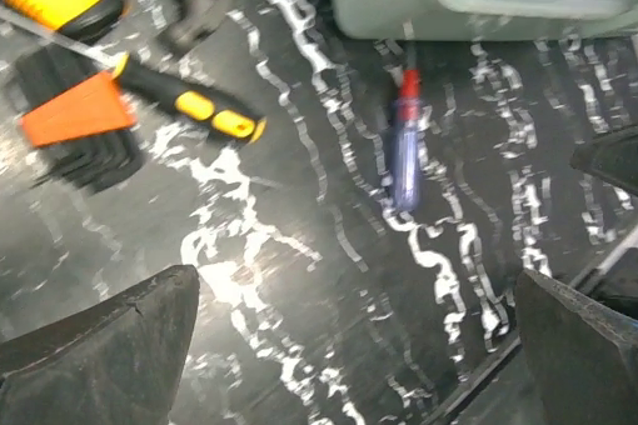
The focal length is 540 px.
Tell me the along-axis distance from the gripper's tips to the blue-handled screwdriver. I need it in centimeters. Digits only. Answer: 23.2
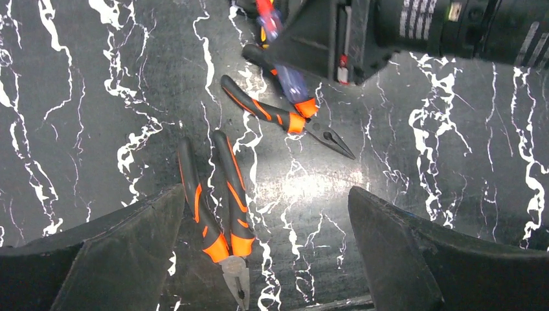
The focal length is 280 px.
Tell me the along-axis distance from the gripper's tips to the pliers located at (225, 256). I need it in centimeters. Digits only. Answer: 2.6
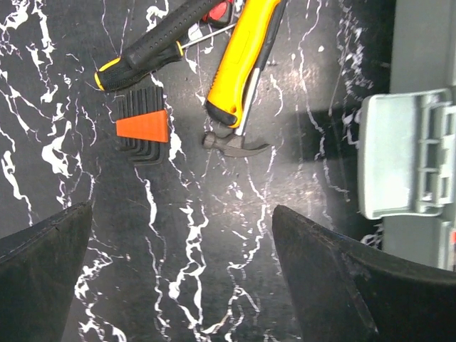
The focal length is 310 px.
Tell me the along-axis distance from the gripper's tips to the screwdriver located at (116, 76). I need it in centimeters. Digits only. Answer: 16.6
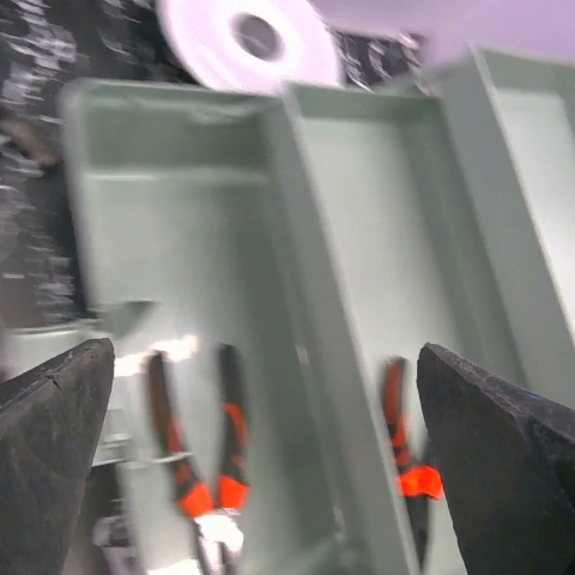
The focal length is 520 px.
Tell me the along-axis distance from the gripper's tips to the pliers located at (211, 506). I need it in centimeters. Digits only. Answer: 4.6
